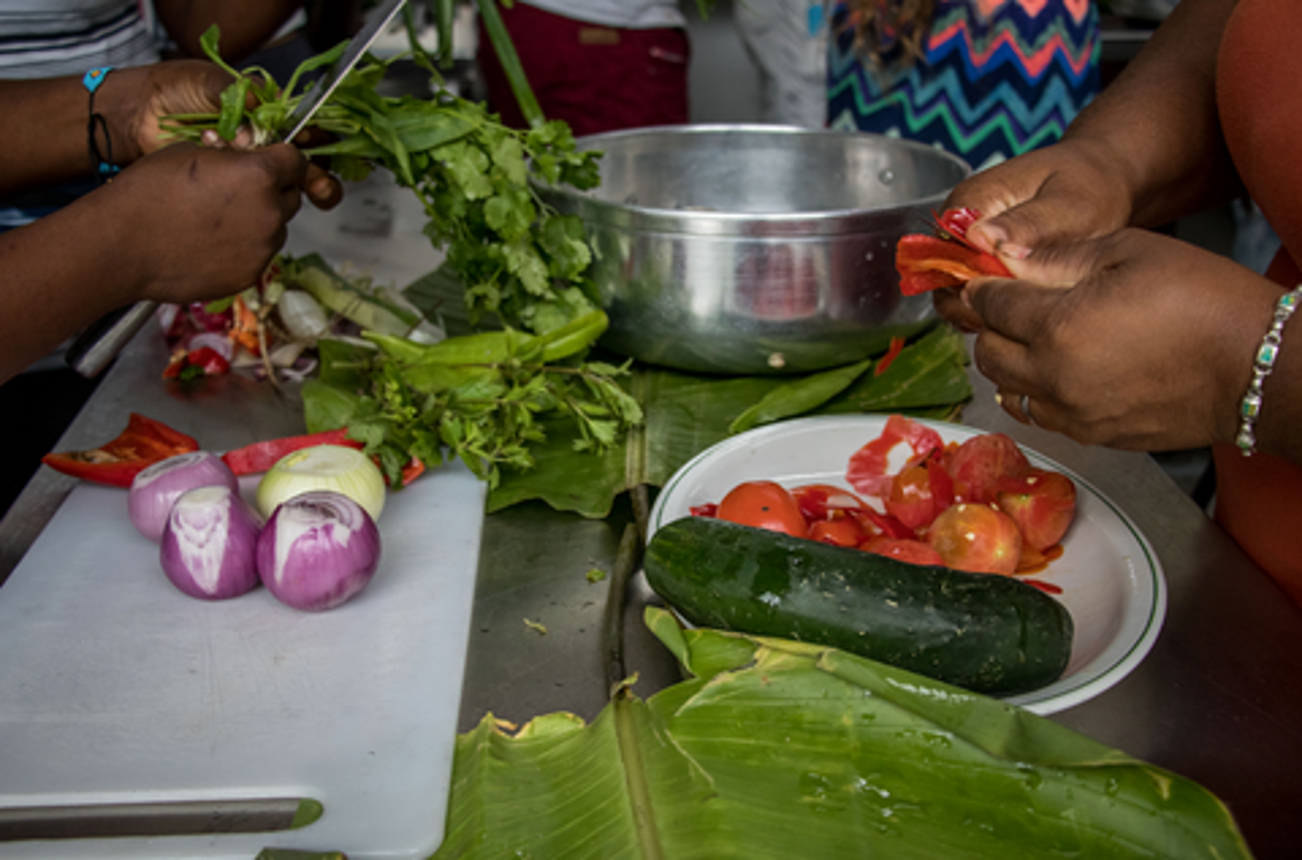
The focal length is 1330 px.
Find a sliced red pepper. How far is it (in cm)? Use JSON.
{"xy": [123, 454], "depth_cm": 81.4}
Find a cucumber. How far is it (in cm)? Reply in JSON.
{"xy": [863, 603], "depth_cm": 62.4}
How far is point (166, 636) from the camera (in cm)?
69.0
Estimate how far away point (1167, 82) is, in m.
0.769
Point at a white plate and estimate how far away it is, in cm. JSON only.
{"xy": [1086, 562], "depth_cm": 70.4}
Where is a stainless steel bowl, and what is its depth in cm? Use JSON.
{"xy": [755, 245], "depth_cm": 82.7}
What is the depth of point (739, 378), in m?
0.916
